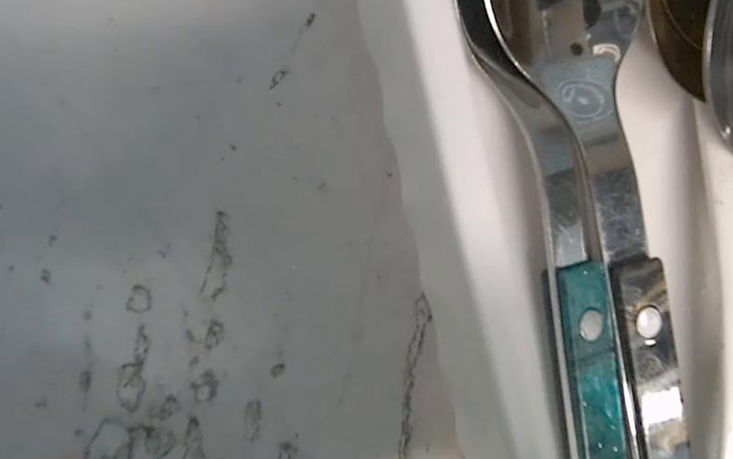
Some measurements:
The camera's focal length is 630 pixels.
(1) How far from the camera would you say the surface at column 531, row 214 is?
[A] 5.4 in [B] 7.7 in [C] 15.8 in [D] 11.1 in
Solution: A
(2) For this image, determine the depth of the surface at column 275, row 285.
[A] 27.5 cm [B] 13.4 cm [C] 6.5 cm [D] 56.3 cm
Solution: B
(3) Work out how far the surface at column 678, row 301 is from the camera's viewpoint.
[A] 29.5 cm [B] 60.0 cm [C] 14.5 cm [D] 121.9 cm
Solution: C
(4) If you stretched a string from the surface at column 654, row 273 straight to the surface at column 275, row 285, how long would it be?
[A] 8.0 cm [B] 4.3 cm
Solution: A
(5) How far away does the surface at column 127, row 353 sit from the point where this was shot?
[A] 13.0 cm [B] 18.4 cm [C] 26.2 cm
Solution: A
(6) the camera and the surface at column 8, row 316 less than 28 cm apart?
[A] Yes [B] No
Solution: A
